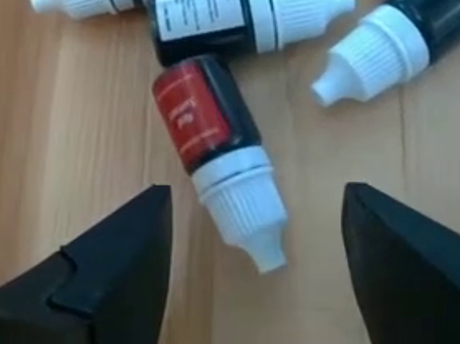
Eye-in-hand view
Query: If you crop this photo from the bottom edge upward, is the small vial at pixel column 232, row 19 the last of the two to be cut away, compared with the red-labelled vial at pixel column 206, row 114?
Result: Yes.
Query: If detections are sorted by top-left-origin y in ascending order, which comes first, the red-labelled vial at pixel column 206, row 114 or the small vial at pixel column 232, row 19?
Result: The small vial.
